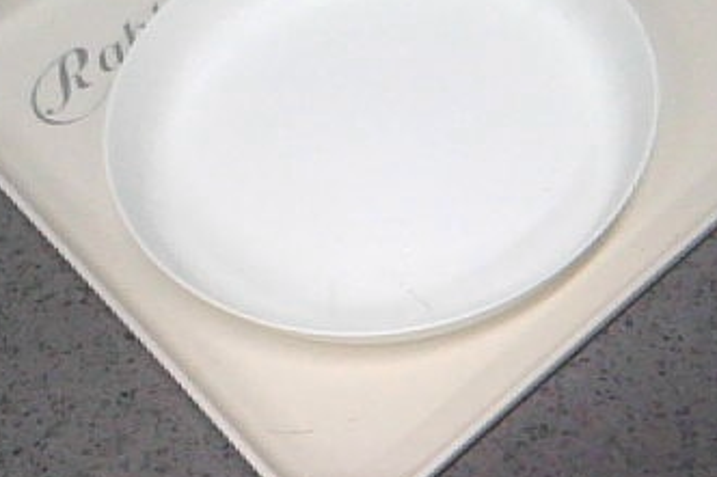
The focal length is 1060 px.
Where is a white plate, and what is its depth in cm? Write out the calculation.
Pixel: (385, 117)
Edge pixels: (109, 123), (655, 123)
Size in pixels = 655 - 109 = 546 px
Real size ~ 18.2 cm
Depth = focal length * real size / size in pixels = 1060 * 18.2 / 546 = 35.3 cm
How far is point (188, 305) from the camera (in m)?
0.342
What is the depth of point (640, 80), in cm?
35.3
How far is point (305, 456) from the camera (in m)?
0.313
